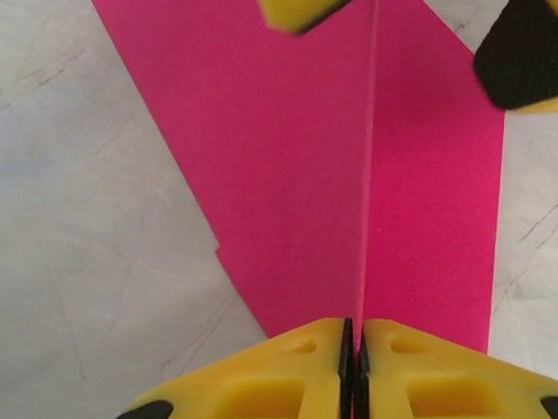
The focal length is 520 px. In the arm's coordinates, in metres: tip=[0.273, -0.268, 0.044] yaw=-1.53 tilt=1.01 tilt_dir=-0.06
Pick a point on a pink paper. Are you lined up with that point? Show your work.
Pink paper: at (393, 198)
Spot straight below the gripper: (334, 370)
Offset right in the image ~ 0.015 m
Offset up in the image ~ 0.042 m
Image right, in the arm's axes = (cos(yaw), sin(yaw)) = (cos(-1.53), sin(-1.53)) = (0.041, -0.999)
Image up, in the arm's axes = (-sin(yaw), cos(yaw)) = (0.999, 0.041)
Move = offset right * image right + offset up * image up = 0.015 * (0.041, -0.999) + 0.042 * (0.999, 0.041) = (0.043, -0.013) m
New position = tip + move = (0.273, -0.268) + (0.043, -0.013) = (0.316, -0.281) m
Length of the move = sqrt(0.043**2 + (-0.013)**2) = 0.045 m
Lined up (within 0.02 m)? 0.045 >= 0.02, so no
